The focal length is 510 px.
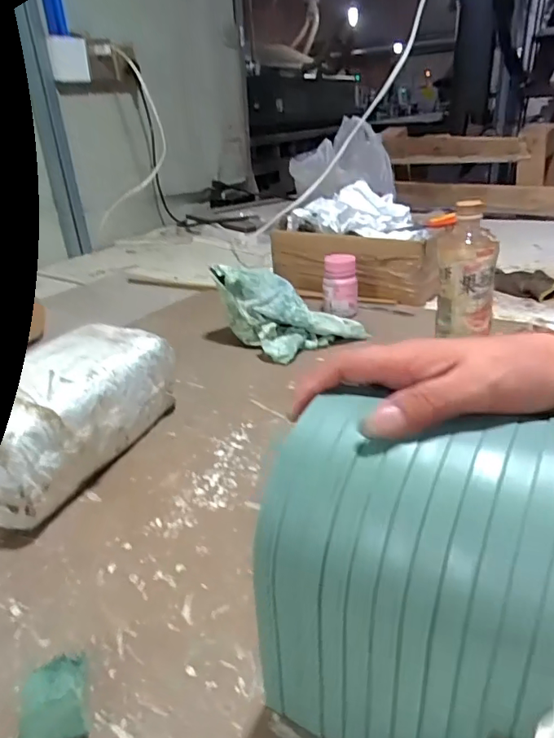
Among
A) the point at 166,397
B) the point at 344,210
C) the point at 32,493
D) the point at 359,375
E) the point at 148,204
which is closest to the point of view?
the point at 359,375

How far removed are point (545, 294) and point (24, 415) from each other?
88.5 cm

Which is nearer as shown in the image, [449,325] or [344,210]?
[449,325]

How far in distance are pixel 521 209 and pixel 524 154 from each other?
0.538ft

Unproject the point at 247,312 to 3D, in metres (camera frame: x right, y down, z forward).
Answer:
(-0.044, -0.084, 0.758)

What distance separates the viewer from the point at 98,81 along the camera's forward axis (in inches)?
58.17

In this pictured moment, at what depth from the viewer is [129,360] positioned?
1.781ft

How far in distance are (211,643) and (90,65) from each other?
1550 millimetres

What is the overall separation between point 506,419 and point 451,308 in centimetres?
45.2

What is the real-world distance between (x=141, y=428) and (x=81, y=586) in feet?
0.656

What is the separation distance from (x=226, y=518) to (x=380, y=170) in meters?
1.227

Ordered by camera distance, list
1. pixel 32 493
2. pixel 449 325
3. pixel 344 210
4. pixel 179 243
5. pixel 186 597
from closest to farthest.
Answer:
pixel 186 597
pixel 32 493
pixel 449 325
pixel 344 210
pixel 179 243

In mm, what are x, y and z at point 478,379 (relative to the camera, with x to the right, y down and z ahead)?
(93, 5, 236)

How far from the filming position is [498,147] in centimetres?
153.9

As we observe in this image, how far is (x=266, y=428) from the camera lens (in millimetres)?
585

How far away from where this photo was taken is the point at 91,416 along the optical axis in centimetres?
48.2

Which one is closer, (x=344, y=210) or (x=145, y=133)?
(x=344, y=210)

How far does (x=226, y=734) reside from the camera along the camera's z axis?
29.3 cm

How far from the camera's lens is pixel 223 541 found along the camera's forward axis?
0.430 m

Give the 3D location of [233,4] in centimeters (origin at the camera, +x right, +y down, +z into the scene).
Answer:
(-16.9, -141.1, 197.6)

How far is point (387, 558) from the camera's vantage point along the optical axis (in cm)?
24.4

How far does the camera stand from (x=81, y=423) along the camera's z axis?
469 mm

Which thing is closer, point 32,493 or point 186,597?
point 186,597
